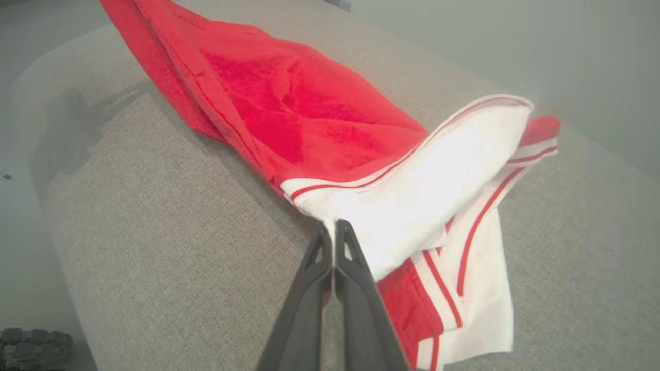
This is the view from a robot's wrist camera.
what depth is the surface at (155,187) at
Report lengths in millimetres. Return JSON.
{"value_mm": 216}
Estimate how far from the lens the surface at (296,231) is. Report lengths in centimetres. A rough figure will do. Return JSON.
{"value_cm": 19}
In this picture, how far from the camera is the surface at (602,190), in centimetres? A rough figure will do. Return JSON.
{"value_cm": 22}
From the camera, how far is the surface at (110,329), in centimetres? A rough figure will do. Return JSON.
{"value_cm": 17}
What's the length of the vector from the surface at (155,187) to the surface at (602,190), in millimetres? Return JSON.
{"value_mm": 393}
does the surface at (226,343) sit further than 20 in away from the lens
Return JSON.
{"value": false}
